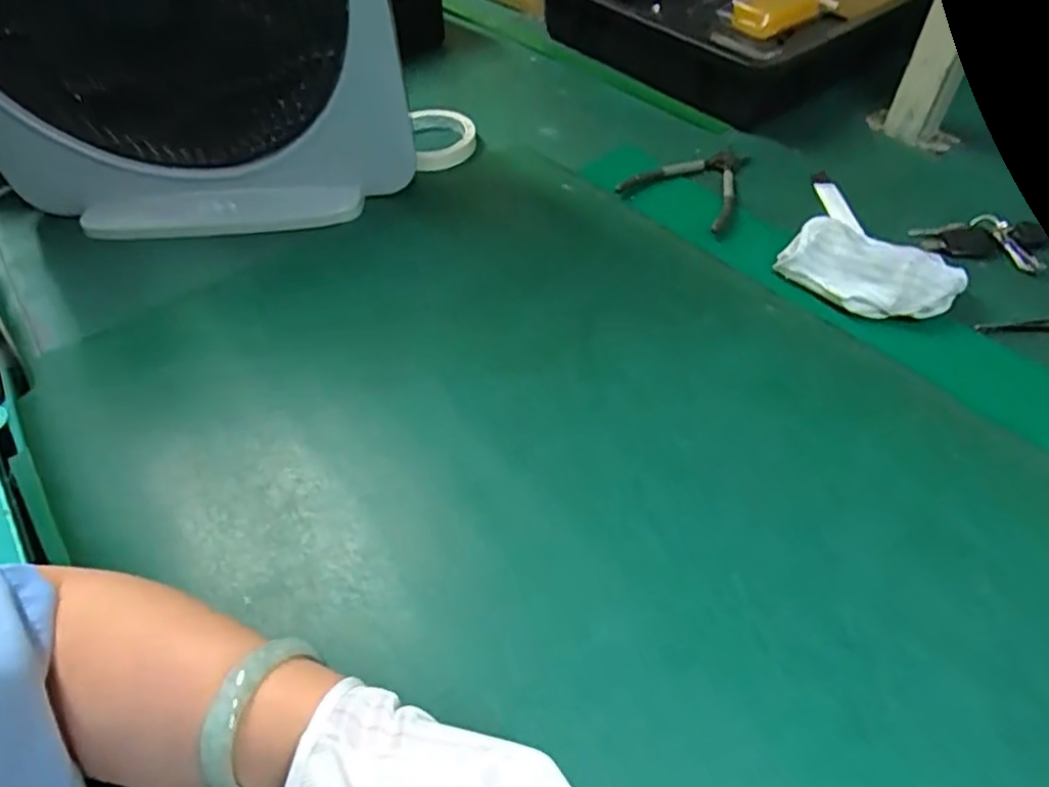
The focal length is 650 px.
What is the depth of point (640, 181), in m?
0.620
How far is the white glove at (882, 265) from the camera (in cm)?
51.1
